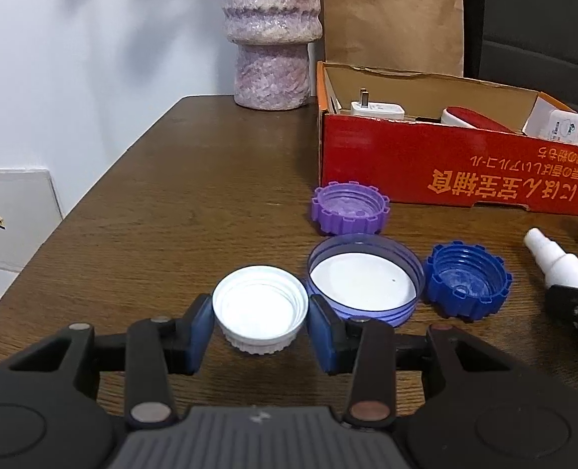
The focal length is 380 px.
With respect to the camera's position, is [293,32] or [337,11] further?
[337,11]

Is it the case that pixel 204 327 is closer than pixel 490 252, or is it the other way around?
pixel 204 327

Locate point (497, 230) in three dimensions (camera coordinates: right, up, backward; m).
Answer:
(0.166, 0.001, -0.264)

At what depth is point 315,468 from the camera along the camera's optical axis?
48 millimetres

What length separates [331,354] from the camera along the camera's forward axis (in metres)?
0.104

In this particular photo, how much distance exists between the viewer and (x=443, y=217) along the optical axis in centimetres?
27.7

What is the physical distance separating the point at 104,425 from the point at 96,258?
7.96 inches

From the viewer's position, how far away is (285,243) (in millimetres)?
249

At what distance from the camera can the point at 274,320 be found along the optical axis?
0.145 m

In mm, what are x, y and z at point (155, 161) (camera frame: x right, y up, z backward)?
(-132, 72, -352)

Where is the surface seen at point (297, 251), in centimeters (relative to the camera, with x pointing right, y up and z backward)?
(0.6, -1.1, -24.3)

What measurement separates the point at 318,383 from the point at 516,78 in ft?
1.616

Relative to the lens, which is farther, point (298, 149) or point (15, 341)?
point (298, 149)

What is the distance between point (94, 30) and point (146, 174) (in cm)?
40.3

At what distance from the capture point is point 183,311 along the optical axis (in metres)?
0.197

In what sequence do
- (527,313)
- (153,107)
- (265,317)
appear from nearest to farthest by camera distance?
(265,317)
(527,313)
(153,107)

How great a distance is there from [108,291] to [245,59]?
369 millimetres

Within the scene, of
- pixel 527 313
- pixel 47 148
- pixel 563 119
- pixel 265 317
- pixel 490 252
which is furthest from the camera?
pixel 47 148

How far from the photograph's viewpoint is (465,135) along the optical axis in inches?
9.74

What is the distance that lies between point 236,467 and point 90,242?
23.8 cm

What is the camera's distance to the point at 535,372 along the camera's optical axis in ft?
0.217

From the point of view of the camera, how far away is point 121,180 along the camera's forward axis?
0.319m

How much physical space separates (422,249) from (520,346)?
96mm
